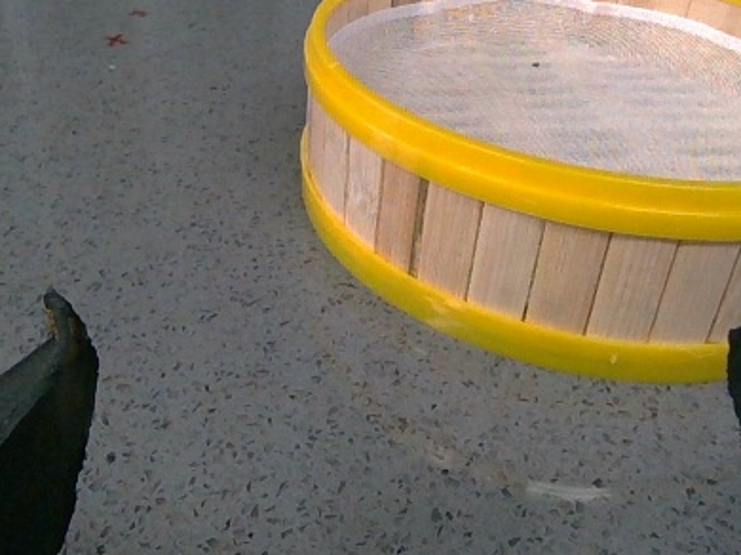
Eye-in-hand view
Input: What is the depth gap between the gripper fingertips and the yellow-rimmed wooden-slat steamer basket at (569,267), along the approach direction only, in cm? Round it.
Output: Still 9 centimeters.
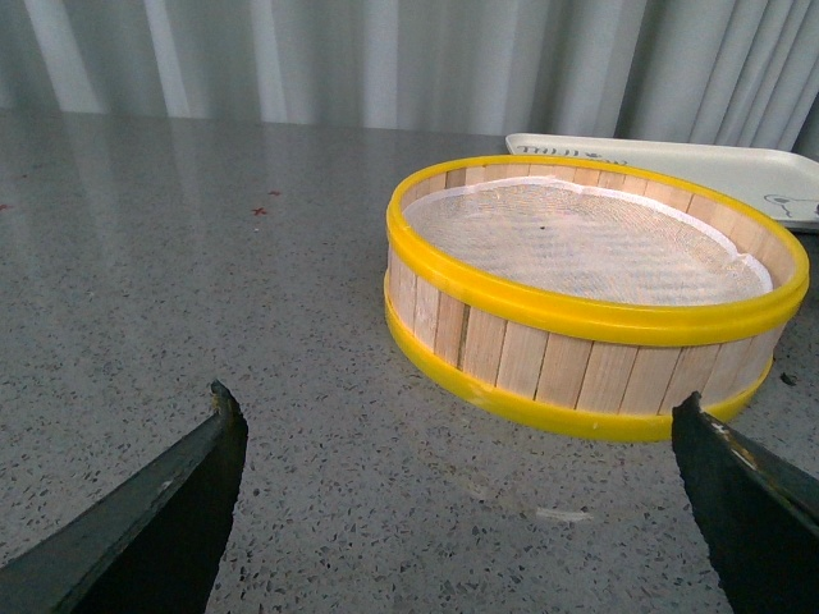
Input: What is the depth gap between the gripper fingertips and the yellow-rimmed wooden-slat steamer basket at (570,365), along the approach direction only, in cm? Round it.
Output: Still 9 centimeters.
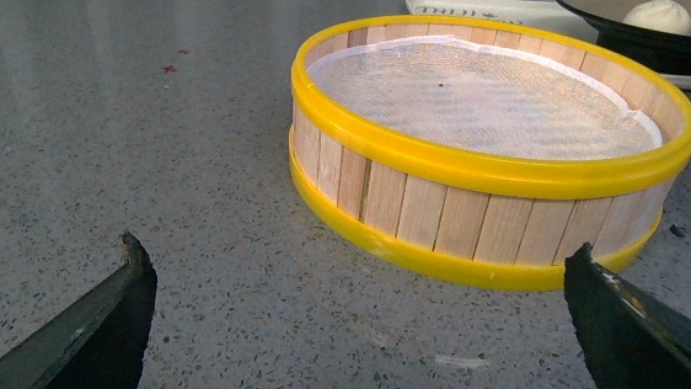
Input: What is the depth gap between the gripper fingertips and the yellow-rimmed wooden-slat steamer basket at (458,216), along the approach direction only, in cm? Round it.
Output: Still 9 centimeters.
